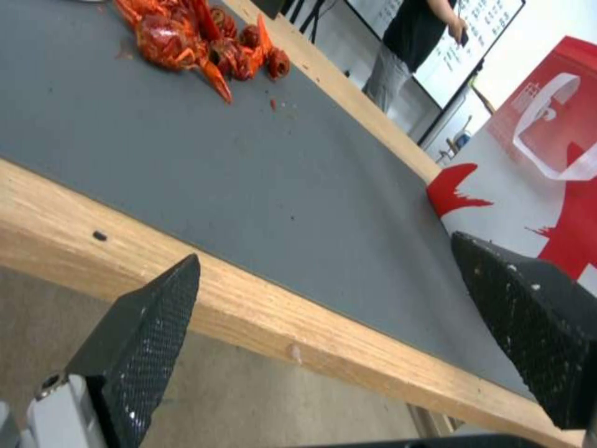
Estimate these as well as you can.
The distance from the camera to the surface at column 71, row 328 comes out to 81.7 centimetres.
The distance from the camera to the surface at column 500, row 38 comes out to 273.5 centimetres.
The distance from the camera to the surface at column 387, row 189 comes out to 48.1 centimetres.
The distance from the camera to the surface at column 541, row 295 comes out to 7.7 centimetres.
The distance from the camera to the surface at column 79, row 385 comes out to 6.2 centimetres.
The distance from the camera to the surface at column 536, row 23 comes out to 271.4 centimetres.
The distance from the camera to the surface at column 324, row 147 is 39.7 centimetres.
